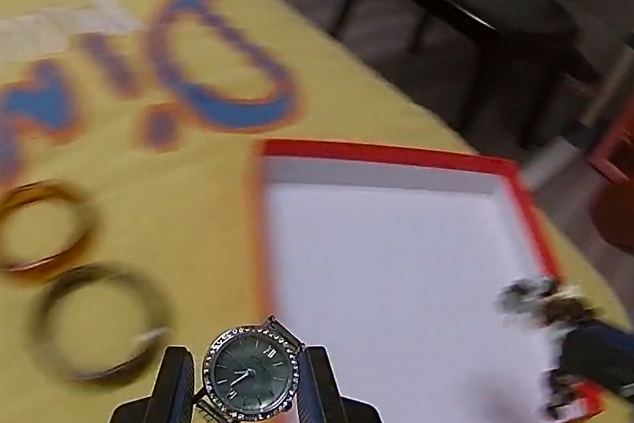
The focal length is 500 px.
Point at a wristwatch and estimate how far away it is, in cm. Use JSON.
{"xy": [255, 378], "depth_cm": 11.9}
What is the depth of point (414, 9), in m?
1.642
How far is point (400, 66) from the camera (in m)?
1.374
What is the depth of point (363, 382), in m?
0.273
